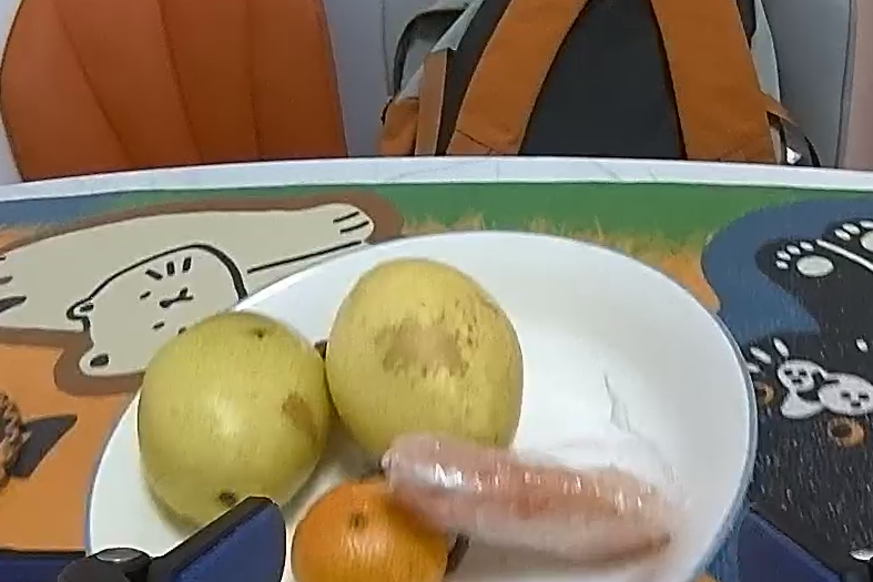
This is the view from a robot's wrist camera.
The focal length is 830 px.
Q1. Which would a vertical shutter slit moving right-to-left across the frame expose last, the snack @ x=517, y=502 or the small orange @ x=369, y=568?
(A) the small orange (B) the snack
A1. A

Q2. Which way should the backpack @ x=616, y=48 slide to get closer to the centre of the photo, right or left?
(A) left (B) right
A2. A

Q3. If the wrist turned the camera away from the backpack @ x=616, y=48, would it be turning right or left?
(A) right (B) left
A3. B

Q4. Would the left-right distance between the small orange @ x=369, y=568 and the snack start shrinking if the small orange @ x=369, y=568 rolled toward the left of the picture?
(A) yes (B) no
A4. B

